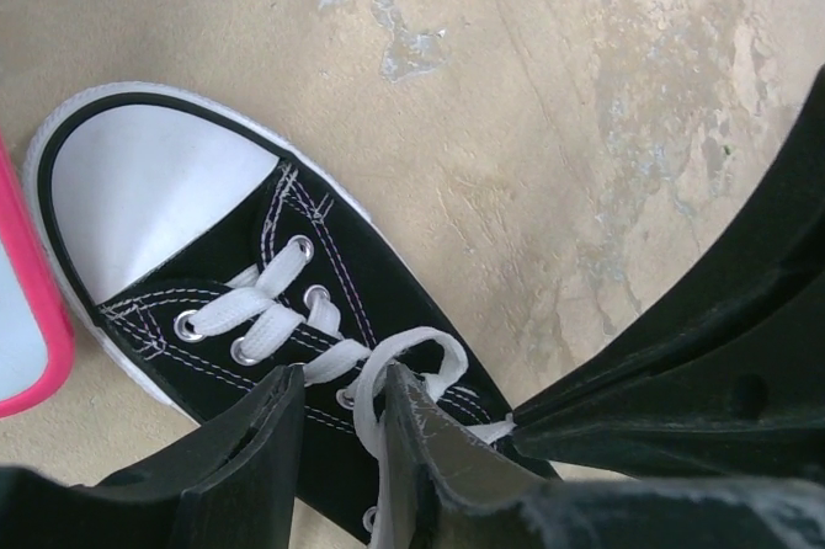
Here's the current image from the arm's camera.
Measured sideways from the fingers, the position of the black white shoe located at (234, 276) is 0.033 m to the left.
Moving straight along its axis, the tool tip reaches the level of the black white shoe located at (234, 276) after 0.027 m.
